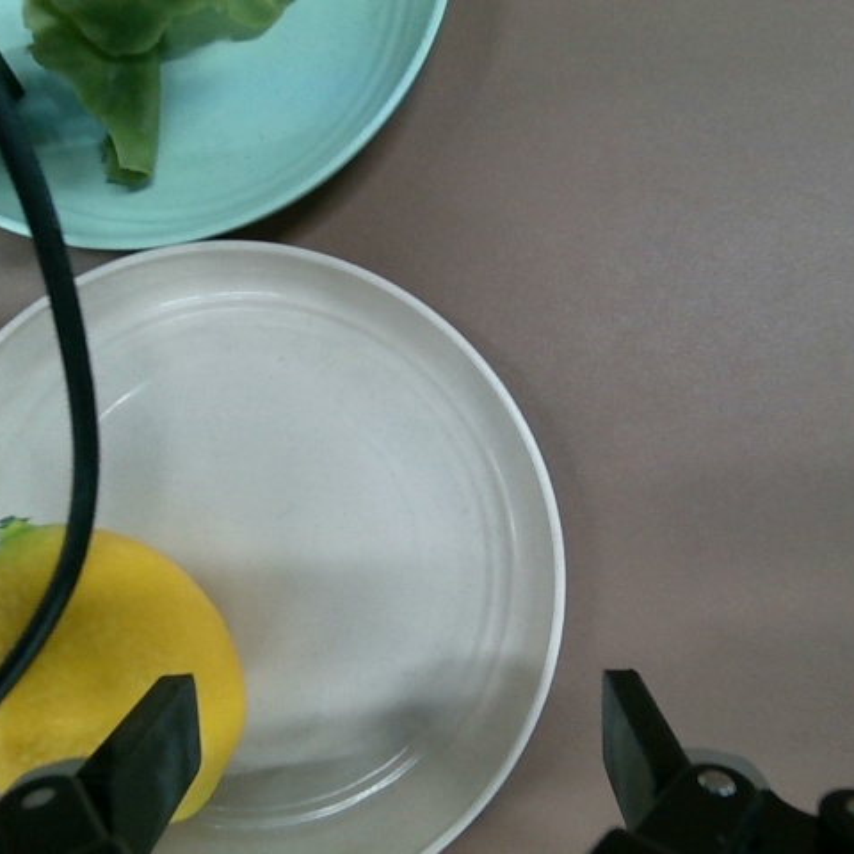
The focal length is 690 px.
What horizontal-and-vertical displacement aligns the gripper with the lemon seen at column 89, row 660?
Left 7.4 centimeters; up 0.5 centimeters.
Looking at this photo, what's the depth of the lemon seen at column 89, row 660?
About 16.2 centimeters.
